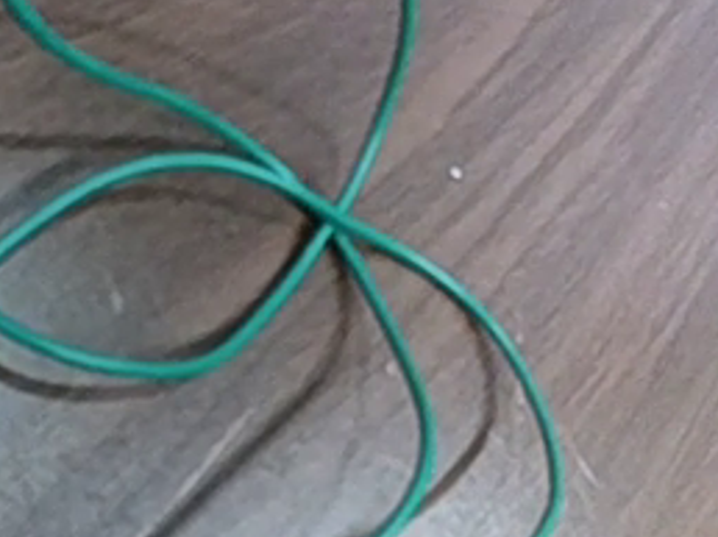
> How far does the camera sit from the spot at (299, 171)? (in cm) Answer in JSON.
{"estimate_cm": 13.1}
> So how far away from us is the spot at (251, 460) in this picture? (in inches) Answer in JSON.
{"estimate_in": 4.5}
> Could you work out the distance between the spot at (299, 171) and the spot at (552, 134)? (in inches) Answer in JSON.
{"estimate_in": 2.2}
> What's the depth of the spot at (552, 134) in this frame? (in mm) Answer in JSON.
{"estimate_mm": 166}
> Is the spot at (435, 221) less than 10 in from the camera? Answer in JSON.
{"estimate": true}
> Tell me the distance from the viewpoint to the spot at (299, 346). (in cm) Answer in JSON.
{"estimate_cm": 12.3}
